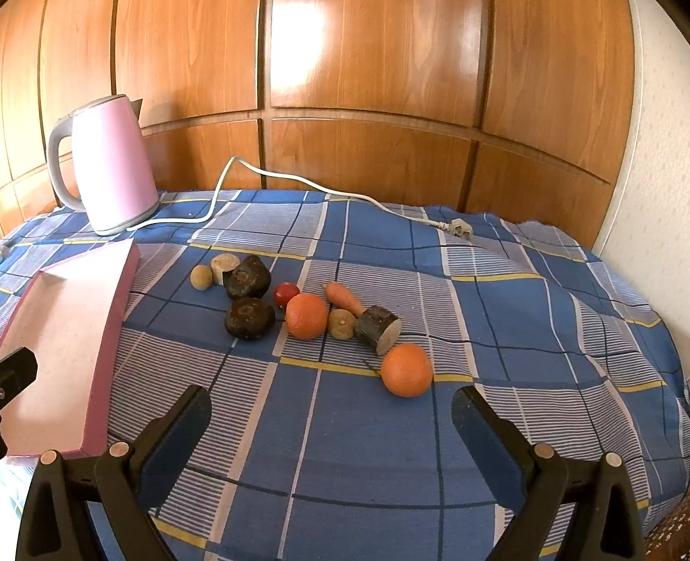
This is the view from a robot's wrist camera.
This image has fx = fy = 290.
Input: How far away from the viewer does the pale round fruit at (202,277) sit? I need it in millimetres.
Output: 280 mm
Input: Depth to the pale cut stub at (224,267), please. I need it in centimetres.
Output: 29.0 cm
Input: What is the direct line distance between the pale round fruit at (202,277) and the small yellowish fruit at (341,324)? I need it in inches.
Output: 6.1 in
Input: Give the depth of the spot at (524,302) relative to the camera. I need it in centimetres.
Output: 30.5 cm
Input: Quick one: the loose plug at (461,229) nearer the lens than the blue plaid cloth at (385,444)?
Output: no
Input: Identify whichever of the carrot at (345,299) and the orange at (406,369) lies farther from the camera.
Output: the carrot
